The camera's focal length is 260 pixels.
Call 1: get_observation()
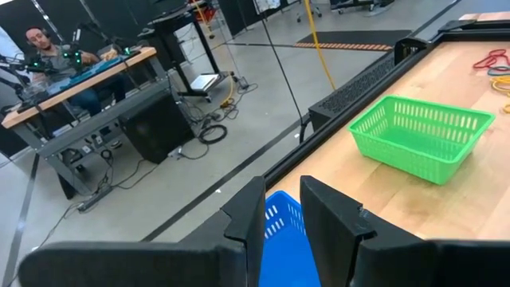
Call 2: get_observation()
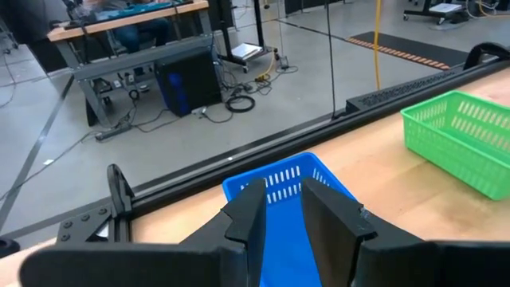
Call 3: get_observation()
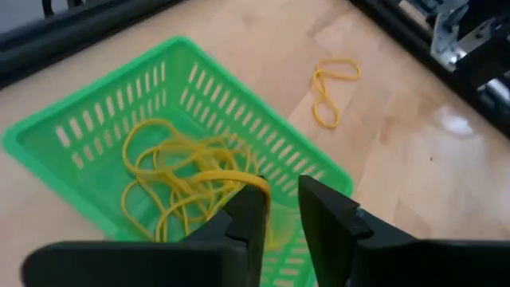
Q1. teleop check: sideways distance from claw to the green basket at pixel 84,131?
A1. left by 102 mm

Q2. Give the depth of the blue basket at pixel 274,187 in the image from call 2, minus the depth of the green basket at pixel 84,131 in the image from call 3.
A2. 176 mm

